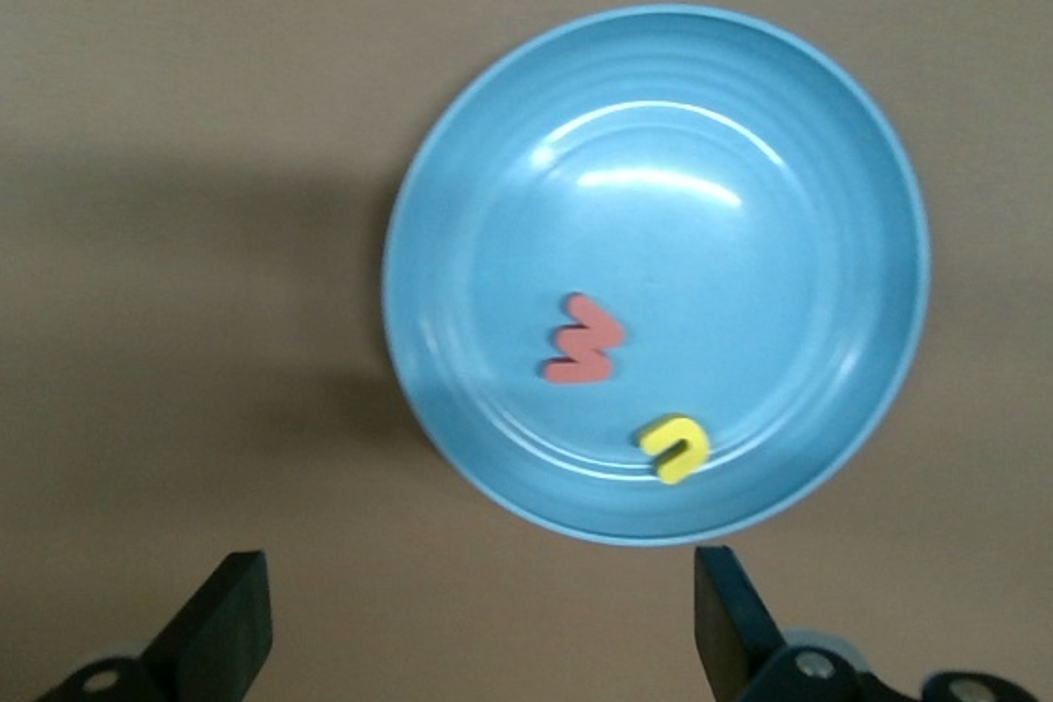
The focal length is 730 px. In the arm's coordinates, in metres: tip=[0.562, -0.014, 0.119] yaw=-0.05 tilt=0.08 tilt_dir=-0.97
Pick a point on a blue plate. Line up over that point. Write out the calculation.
Blue plate: pixel (658, 245)
Going straight down, the gripper lands at: (484, 397)
Offset right in the image: about 0.066 m
Offset up in the image: about 0.056 m
Image right, in the arm's axes = (cos(yaw), sin(yaw)) = (cos(-0.05), sin(-0.05)) = (0.999, -0.050)
Image up, in the arm's axes = (-sin(yaw), cos(yaw)) = (0.050, 0.999)
Move = offset right * image right + offset up * image up = 0.066 * (0.999, -0.050) + 0.056 * (0.050, 0.999) = (0.069, 0.053) m
Goal = tip + move = (0.562, -0.014) + (0.069, 0.053) = (0.631, 0.039) m
Length of the move = sqrt(0.069^2 + 0.053^2) = 0.087 m
Lined up before moving (within 0.02 m)? 0.087 >= 0.02, so no
